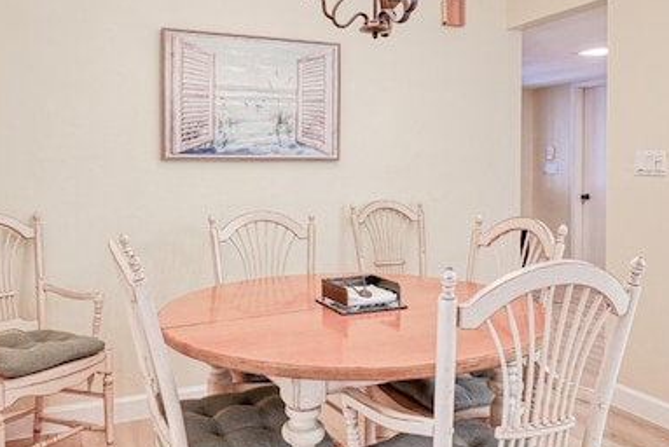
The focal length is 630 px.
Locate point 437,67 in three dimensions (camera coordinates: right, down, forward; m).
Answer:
(0.60, -0.91, 3.65)

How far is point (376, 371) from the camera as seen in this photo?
4.59 ft

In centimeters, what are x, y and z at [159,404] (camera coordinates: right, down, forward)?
(-45, 47, 165)

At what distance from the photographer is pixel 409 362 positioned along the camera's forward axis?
1.44 meters

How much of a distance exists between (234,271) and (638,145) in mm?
2059

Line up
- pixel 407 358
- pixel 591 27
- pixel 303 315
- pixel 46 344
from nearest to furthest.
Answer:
pixel 407 358 → pixel 303 315 → pixel 46 344 → pixel 591 27

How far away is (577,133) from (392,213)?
450 cm

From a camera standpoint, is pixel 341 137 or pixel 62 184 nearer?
pixel 62 184

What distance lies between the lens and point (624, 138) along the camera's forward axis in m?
3.14

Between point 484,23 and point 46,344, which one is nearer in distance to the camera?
point 46,344

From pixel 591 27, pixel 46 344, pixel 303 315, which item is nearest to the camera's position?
pixel 303 315

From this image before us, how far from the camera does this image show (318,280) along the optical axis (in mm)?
2502

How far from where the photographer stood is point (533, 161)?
7.75 meters

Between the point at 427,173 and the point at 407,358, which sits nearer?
the point at 407,358

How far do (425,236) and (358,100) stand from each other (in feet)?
2.82

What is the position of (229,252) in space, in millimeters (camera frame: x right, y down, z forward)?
(-525, 142, 3173)

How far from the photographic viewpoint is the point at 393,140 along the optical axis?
356 cm

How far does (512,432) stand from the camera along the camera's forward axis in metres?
1.34

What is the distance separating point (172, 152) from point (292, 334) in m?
1.61

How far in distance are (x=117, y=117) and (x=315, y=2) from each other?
3.88 ft

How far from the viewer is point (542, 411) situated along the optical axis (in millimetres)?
1382

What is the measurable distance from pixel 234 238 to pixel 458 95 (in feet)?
5.22

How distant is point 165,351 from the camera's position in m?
1.51
